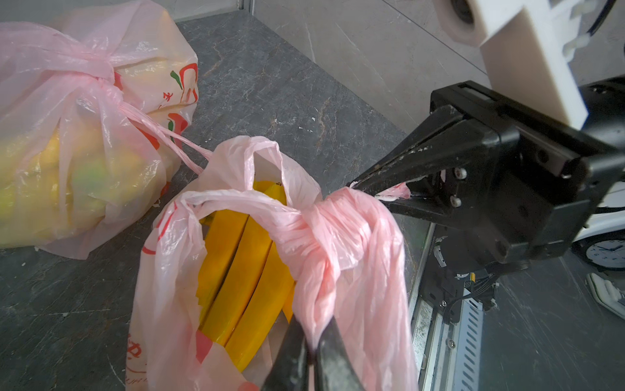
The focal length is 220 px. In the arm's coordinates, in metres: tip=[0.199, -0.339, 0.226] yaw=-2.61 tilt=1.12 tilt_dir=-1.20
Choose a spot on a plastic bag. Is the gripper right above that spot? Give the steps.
Plastic bag: at (90, 160)
Going straight down, the gripper lands at: (258, 339)
Gap right in the picture ≈ -0.181 m
Gap up in the picture ≈ 0.122 m
Picture right, in the arm's axes = (cos(yaw), sin(yaw)) = (cos(-2.61), sin(-2.61)) = (-0.862, -0.507)
Picture up, in the arm's axes = (-sin(yaw), cos(yaw)) = (0.507, -0.862)
Move = gap right × picture right + gap up × picture up = -0.181 × (-0.862, -0.507) + 0.122 × (0.507, -0.862) = (0.218, -0.013) m
New position = tip + move = (0.199, -0.339) + (0.218, -0.013) = (0.417, -0.352) m
Length of the move = √(0.218² + (-0.013)²) = 0.218 m
Lined up (within 0.02 m)? 0.218 ≥ 0.02, so no
